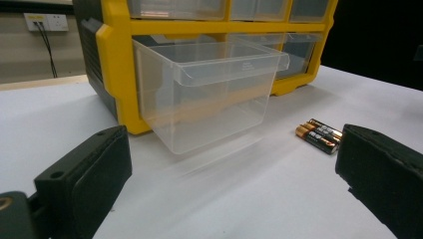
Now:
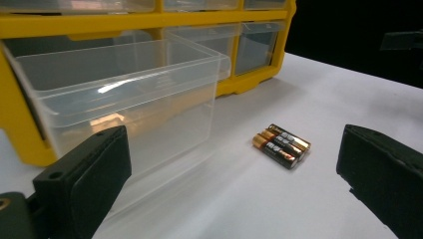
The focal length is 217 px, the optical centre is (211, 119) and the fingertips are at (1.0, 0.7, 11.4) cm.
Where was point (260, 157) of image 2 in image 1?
[303, 143]
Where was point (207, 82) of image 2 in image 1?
[269, 71]
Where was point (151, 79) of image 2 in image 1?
[237, 63]
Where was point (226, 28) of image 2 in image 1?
[274, 36]
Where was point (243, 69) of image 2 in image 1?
[283, 74]
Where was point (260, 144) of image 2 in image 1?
[303, 133]
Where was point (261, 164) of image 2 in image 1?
[304, 149]
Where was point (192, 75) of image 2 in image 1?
[262, 64]
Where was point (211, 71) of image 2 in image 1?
[272, 63]
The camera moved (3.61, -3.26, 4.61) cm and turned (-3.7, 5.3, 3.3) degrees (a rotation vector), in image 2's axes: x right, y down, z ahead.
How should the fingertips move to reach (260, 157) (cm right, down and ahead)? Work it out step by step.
Match in image 1: (303, 143)
Lens distortion: small
Without the rotation = (303, 143) rotated by (3.7, -5.3, -3.3) degrees = (281, 124)
Disparity in y = 124 - 157 = -33 px
Pixels from centre = 124 - 119 = 5 px
Depth = (focal length × move down - pixels from centre × move ahead) / disparity = (217 × (-3.26) - 5 × 4.61) / (-33) = (-707.42 - 23.05) / (-33) = -730.47 / (-33) = 22.1 cm
Right of the camera = (x - centre x) × depth / focal length = (260 - 211) × 22.1 / 217 = 5.0 cm
Down from the camera = (y - centre y) × depth / focal length = (157 - 119) × 22.1 / 217 = 3.9 cm
From the fingertips = (right, down, depth) - fingertips = (5.0, 3.9, 22.1) - (1.0, 0.7, 11.4) = (4.0, 3.2, 10.7) cm
Would the fingertips close on that exact spot? no
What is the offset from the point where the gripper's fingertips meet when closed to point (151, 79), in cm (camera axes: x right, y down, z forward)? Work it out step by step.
Match in image 1: (237, 63)
Lens distortion: small
Without the rotation = (237, 63) rotated by (3.7, -5.3, -3.3) degrees = (213, 47)
Disparity in x = 213 - 151 = 62 px
Pixels from centre = 213 - 211 = 2 px
Depth = (focal length × move right - pixels from centre × move ahead) / disparity = (217 × 3.61 - 2 × 4.61) / 62 = (783.37 - 9.22) / 62 = 774.15 / 62 = 12.5 cm
Right of the camera = (x - centre x) × depth / focal length = (151 - 211) × 12.5 / 217 = -3.5 cm
Down from the camera = (y - centre y) × depth / focal length = (79 - 119) × 12.5 / 217 = -2.3 cm
From the fingertips = (right, down, depth) - fingertips = (-3.5, -2.3, 12.5) - (1.0, 0.7, 11.4) = (-4.5, -3.0, 1.1) cm
Would the fingertips close on that exact spot? no
